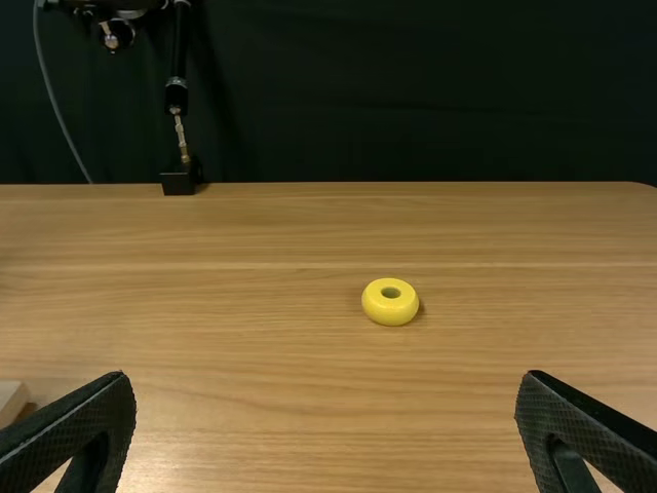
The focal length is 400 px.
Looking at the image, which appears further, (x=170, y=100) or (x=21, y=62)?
(x=21, y=62)

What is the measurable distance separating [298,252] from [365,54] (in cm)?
35.8

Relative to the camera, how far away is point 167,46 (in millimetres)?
604

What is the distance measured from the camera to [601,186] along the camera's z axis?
58.7cm

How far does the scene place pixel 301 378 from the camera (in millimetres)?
294

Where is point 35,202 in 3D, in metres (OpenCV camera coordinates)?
(-0.421, -0.067, 0.579)

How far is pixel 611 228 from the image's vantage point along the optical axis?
1.569 ft

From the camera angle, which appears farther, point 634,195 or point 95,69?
point 95,69

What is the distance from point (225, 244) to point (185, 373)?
0.618 feet

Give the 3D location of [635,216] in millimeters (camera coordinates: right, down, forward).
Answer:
(402, -41, 504)

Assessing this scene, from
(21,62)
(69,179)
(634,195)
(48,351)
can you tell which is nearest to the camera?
(48,351)

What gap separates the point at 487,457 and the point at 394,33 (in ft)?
1.88

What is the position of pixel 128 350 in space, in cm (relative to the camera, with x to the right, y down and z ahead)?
(-15.7, 8.3, 32.1)

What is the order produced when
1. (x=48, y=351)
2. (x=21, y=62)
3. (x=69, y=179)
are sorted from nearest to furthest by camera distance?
(x=48, y=351) → (x=21, y=62) → (x=69, y=179)

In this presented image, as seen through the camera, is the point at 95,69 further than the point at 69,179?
No

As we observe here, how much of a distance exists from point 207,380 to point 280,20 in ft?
1.75

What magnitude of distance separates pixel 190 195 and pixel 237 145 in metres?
0.15

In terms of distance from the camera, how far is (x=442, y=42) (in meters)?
0.60

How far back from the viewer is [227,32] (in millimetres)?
603

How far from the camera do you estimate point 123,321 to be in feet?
1.15

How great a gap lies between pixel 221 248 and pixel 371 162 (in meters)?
0.34

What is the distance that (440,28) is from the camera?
587mm

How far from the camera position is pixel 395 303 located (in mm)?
335
